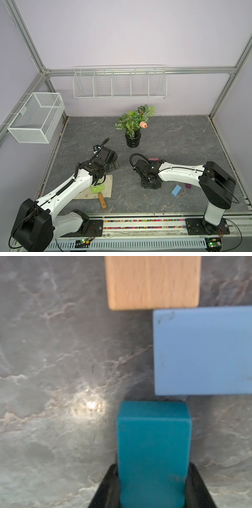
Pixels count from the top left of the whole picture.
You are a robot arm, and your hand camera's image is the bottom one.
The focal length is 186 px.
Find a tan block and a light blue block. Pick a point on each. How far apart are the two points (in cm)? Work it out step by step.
Tan block: pixel (152, 259), depth ≈ 5.6 cm
Light blue block: pixel (240, 350), depth ≈ 6.3 cm
Difference across the image ≈ 3.9 cm
Depth difference = 6.3 − 5.6 = 0.7 cm
Straight-line distance = √(difference across the image² + depth difference²) = √(3.9² + 0.7²) = 4.0 cm
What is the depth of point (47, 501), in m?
0.107
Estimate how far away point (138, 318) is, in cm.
7.5
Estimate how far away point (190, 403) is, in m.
0.086
